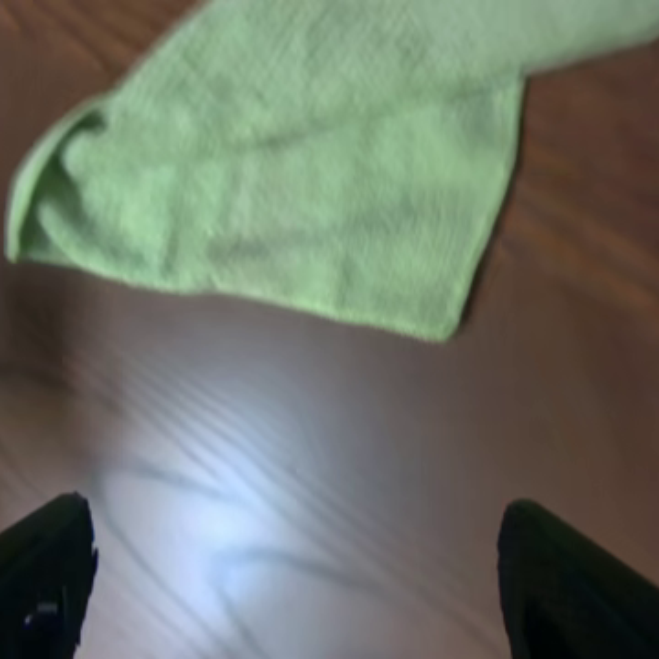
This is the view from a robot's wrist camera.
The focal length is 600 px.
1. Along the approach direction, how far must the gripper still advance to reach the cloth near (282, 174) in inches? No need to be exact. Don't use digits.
Ten inches
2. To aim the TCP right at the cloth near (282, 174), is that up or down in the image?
Up
